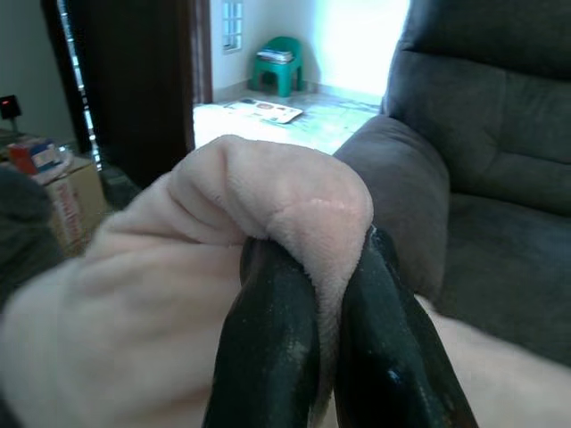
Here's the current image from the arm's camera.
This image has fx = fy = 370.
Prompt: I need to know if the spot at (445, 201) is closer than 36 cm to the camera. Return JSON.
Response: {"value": false}

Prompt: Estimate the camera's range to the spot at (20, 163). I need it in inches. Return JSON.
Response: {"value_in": 33.6}

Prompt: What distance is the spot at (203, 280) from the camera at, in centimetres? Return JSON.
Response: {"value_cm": 11.2}

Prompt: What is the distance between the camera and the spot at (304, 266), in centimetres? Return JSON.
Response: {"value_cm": 6.5}

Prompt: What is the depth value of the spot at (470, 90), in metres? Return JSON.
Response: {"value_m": 0.898}

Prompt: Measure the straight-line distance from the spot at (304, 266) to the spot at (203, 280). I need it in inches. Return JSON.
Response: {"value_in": 2.2}

